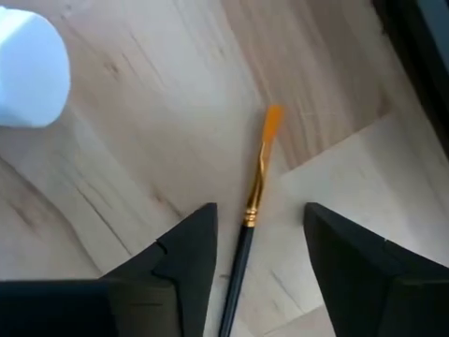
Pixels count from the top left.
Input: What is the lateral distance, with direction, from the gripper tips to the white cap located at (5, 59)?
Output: Relative to the jaws, the side-to-side position of the white cap located at (5, 59) is 62 mm to the left.
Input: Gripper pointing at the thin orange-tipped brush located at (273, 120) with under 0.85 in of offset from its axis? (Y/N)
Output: N
